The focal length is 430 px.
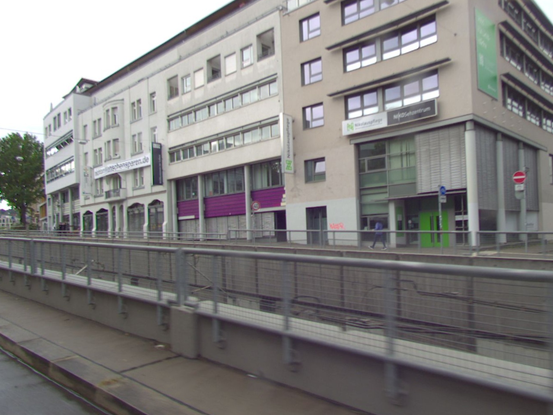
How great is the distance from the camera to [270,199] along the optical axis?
33.4 meters

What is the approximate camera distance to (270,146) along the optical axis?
32.4 metres

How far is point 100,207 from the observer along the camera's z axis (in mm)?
52863

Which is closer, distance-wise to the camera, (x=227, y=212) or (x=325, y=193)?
(x=325, y=193)

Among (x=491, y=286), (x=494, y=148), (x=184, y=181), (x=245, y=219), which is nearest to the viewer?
(x=491, y=286)

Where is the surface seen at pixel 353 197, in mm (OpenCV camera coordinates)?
(4920, -605, 27202)

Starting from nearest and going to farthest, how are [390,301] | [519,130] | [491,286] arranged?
[491,286]
[390,301]
[519,130]

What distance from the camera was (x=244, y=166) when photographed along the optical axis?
34.8 metres

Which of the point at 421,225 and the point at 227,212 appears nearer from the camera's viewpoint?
the point at 421,225

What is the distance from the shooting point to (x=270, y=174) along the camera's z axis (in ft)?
132

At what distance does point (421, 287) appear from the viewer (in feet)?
36.5

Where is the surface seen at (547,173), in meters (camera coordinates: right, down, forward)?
(20.48, -2.56, 31.26)

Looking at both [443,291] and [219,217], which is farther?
[219,217]

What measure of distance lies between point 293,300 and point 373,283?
3285 mm

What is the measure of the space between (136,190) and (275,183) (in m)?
16.3

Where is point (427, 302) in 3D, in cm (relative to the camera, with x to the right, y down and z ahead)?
(399, 244, 1104)

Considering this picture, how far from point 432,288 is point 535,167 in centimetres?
2527

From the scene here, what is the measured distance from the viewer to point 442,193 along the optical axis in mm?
23614

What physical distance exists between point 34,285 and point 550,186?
114 feet

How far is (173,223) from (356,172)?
21.4 m

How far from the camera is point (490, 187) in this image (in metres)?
23.6

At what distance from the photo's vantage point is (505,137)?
26.0 m

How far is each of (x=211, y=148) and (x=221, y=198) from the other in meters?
4.31
